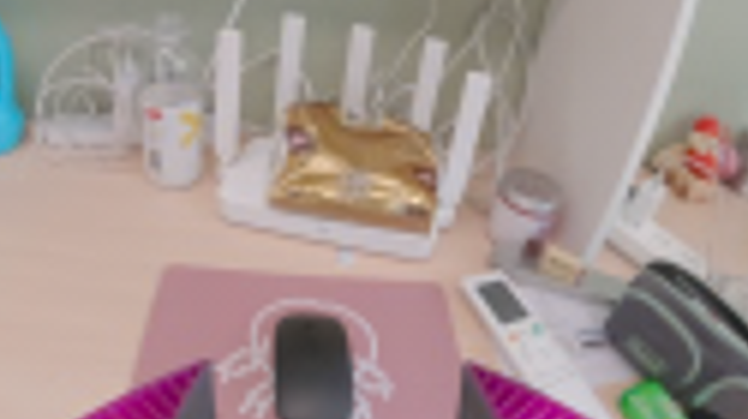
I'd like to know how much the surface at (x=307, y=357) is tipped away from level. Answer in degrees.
4 deg.

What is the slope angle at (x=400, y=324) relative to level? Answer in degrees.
1 deg.

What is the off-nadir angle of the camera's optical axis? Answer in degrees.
54 deg.

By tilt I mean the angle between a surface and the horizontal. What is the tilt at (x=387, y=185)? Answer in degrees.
54 deg.

